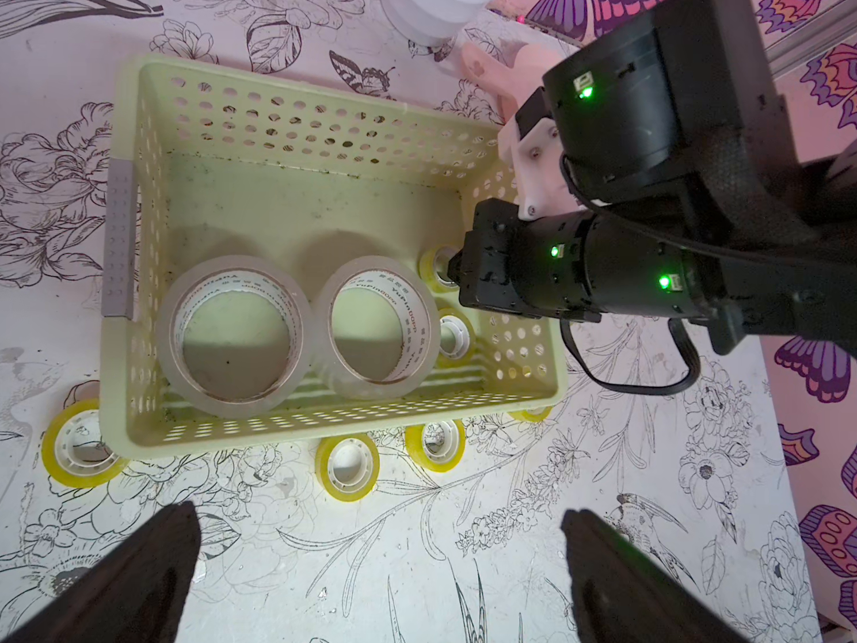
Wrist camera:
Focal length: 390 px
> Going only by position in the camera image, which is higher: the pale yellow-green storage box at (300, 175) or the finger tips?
the pale yellow-green storage box at (300, 175)
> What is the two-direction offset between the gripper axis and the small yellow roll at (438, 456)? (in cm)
right 4.8, then down 15.8
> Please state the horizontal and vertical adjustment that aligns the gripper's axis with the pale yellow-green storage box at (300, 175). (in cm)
left 6.9, then up 3.4
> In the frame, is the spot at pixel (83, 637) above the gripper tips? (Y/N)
N
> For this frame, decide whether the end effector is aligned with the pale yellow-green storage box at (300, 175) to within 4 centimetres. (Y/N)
N
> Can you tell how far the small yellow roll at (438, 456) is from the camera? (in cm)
32.0
